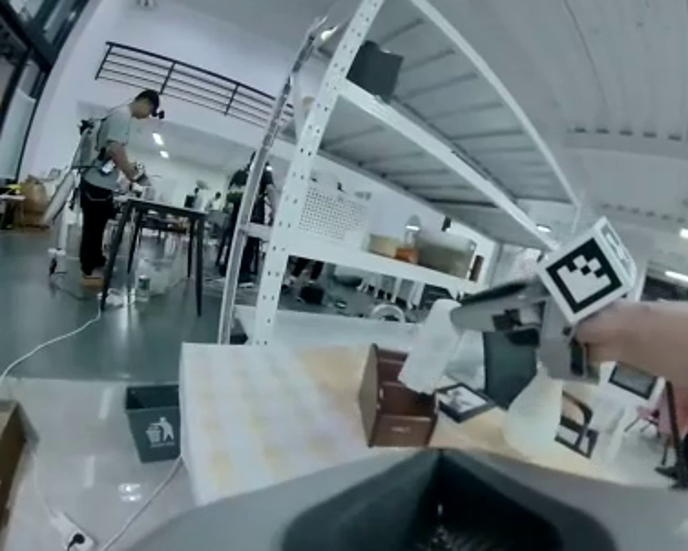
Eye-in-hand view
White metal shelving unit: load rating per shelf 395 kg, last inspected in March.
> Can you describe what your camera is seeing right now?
I see a table with a patterned cloth, a brown organizer and a few other items on it, with a hand-held device carrying a black and white square marker reaching in from the right. Behind it is a tall white metal shelving unit, and to the left a person wearing head-mounted gear stands working at another table. A dark bin and some white cables are on the floor.
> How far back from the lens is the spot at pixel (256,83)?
4797 mm
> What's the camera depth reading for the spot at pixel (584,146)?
1950 mm
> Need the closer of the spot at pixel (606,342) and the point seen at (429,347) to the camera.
The spot at pixel (606,342)
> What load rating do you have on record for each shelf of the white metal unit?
The load rating on record is 395 kg per shelf.
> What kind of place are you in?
I'm in a large, bright indoor workspace with high ceilings, shelving and work tables.
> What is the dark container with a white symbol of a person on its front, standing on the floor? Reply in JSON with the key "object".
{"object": "trash bin"}
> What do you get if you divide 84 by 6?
Dividing 84 by 6 gives 14.
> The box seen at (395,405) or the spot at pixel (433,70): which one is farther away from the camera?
The spot at pixel (433,70)
